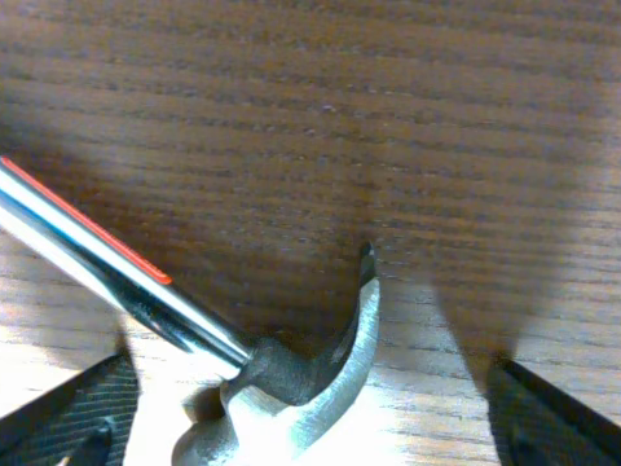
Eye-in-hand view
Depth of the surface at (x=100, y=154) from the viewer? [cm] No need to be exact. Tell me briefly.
8 cm, roughly.
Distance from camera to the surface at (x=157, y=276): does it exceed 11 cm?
No.
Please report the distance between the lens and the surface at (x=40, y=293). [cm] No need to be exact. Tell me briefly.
Roughly 9 cm from the viewpoint.
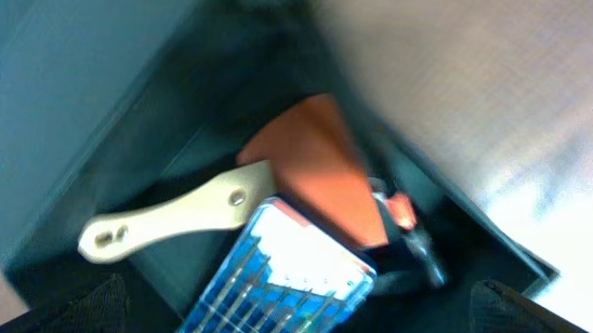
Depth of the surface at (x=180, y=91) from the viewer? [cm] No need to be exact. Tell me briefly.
19 cm, roughly.
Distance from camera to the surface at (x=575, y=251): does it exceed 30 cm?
No.
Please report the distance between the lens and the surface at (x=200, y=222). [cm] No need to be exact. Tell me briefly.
Roughly 21 cm from the viewpoint.
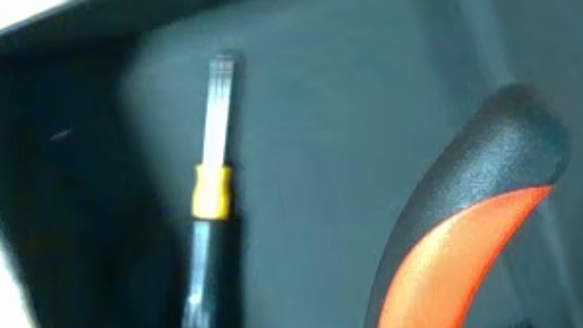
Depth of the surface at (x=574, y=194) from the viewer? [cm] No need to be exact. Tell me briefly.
23 cm, roughly.
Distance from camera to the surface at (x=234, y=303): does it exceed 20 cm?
Yes.
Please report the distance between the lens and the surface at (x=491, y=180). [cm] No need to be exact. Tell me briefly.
Roughly 7 cm from the viewpoint.
